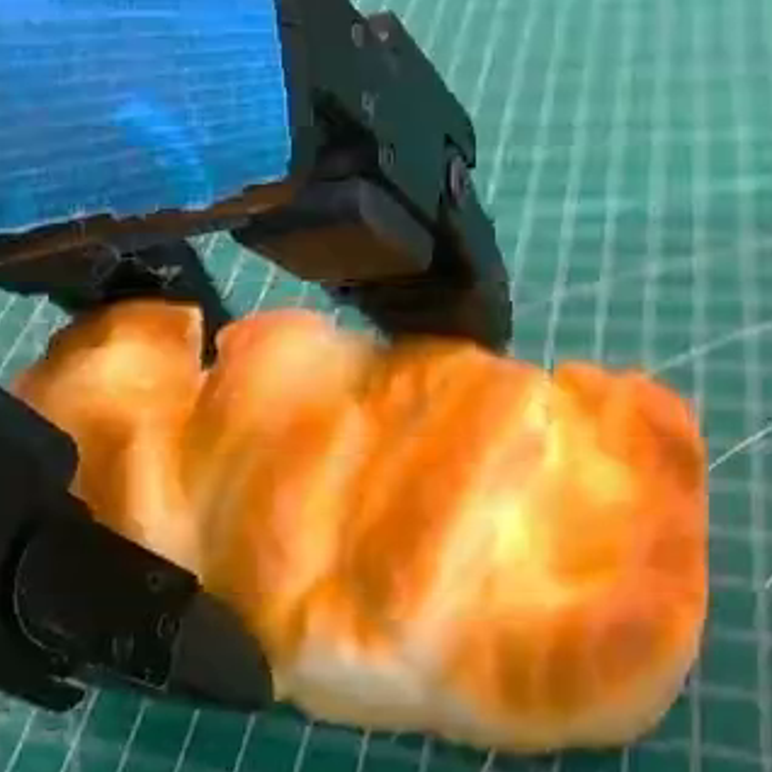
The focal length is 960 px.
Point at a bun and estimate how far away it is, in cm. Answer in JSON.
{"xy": [457, 535], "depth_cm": 12.4}
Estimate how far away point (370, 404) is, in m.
0.14
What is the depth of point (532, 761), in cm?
14.1
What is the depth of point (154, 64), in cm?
7.2
